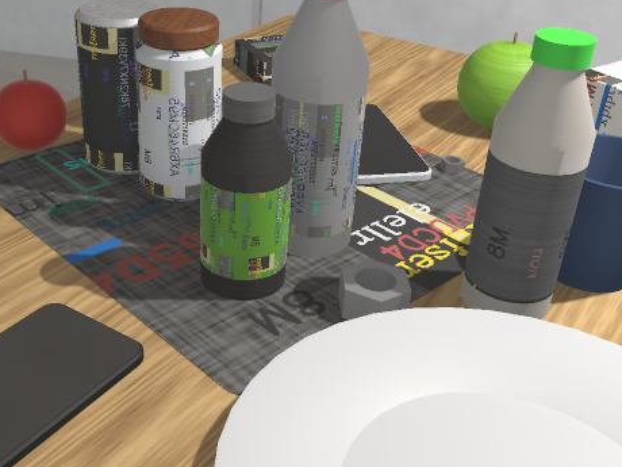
Of pixel (112, 215) and the bottle near (533, 180), which is a longer way from the camera?

Pixel (112, 215).

Of pixel (221, 165) and the can near (110, 81), which is a longer way from the camera?

The can near (110, 81).

Of the nut near (375, 280) and pixel (472, 211), which is a longer way from the camera?

Pixel (472, 211).

Of pixel (344, 25) and pixel (0, 389), which is a longer way from the camera?

Pixel (344, 25).

How far is pixel (576, 298) from where the picture was taken in centimetres? Round it.

52 centimetres.

